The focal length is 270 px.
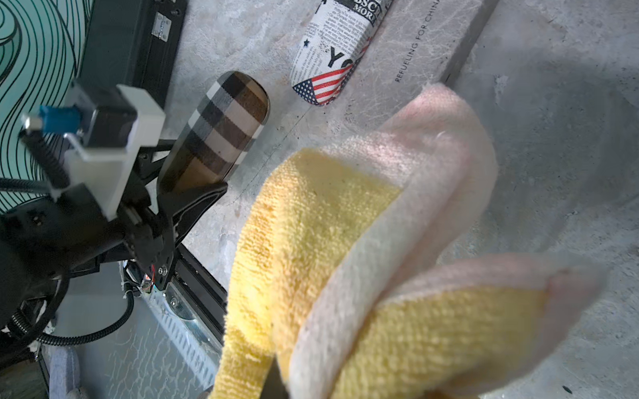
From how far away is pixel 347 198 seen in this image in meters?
0.087

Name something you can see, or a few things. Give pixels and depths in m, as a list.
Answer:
- cloth (352, 249): 0.073 m
- newspaper-print case (344, 33): 0.265 m

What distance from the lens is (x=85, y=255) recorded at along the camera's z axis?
8.41 inches

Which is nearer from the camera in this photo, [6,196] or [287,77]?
[287,77]

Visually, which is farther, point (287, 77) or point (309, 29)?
point (287, 77)

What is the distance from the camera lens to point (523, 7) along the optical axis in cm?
22.3

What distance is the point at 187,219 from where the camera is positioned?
0.881ft

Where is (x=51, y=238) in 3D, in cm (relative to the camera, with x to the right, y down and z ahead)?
(-20.4, 2.8, 19.4)

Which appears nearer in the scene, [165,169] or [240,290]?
[240,290]

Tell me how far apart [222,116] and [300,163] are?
185 millimetres

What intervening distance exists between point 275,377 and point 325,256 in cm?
3.0

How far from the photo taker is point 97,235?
0.214 meters

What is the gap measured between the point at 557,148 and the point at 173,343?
52.2 cm

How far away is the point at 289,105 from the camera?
0.332 meters

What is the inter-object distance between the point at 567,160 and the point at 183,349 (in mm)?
500

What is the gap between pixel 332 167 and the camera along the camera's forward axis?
10.0 cm

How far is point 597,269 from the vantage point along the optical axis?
0.629 ft

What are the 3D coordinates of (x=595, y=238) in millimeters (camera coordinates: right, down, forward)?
(192, 25, 196)
